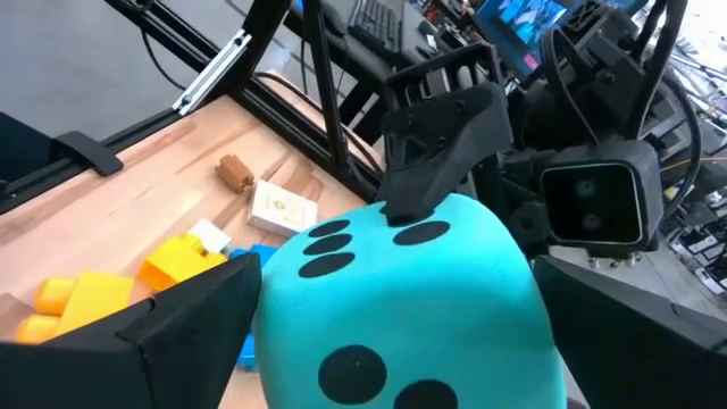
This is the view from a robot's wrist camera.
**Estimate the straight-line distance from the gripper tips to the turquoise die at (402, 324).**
1 inch.

